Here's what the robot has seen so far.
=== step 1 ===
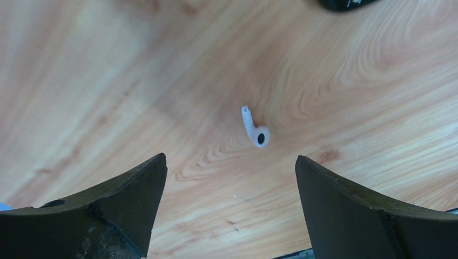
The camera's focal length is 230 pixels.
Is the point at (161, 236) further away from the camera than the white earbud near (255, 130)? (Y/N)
Y.

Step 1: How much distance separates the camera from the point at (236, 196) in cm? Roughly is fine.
22

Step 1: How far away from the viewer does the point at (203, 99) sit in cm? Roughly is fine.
16

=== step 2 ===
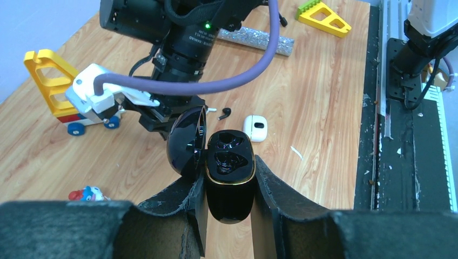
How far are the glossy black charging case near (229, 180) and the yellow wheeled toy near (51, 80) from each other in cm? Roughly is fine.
38

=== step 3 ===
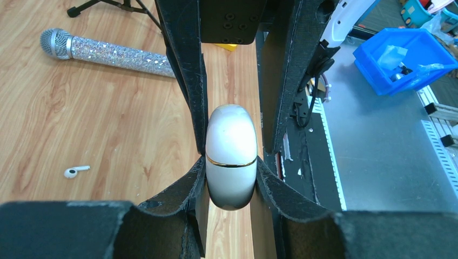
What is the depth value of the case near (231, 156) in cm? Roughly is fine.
10

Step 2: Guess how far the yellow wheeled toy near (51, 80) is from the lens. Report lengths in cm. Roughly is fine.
35

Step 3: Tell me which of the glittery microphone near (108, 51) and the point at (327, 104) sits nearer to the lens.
glittery microphone near (108, 51)

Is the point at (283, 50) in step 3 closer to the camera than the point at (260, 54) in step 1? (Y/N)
Y.

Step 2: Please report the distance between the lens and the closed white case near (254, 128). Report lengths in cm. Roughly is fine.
43

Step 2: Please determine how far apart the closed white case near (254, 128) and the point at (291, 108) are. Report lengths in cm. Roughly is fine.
11

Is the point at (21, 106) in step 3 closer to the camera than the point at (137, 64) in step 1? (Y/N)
N.

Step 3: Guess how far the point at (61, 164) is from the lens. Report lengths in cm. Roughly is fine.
34

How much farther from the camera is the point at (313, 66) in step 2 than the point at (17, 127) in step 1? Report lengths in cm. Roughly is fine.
34

